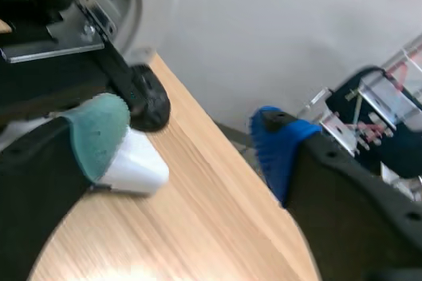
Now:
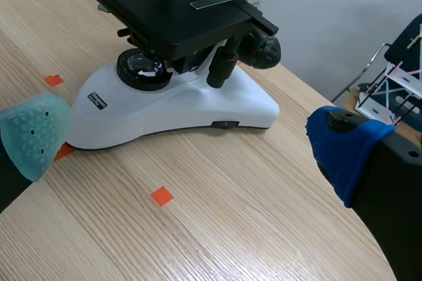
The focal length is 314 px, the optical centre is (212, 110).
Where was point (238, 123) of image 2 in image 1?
[110, 186]
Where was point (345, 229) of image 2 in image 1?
out of view
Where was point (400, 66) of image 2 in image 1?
[336, 115]
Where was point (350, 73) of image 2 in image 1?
[292, 108]
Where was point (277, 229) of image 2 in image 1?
out of view
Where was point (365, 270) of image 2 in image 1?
out of view
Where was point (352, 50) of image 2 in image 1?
[297, 87]
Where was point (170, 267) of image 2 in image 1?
out of view
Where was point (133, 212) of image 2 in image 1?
out of view
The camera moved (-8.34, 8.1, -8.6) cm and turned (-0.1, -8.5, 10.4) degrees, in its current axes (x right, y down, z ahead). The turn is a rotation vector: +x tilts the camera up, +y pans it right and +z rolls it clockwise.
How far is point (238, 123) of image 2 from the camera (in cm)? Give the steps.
Match in image 1: (110, 186)
Lens distortion: small
Corrected for the turn = (110, 186) rotated by (0.1, 8.5, -10.4) degrees = (174, 195)
Parallax in y = 195 - 123 = 72 px
Pixels from centre = 195 - 110 = 85 px
Depth = (focal length * move down - pixels from centre * move ahead) / parallax = (314 * 8.1 - 85 * (-8.6)) / 72 = (2543.4 - (-731)) / 72 = 3274.4 / 72 = 45.5 cm
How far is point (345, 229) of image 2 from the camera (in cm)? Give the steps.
Match in image 1: out of view, so can't triangulate
Estimated depth ~ 41.1 cm
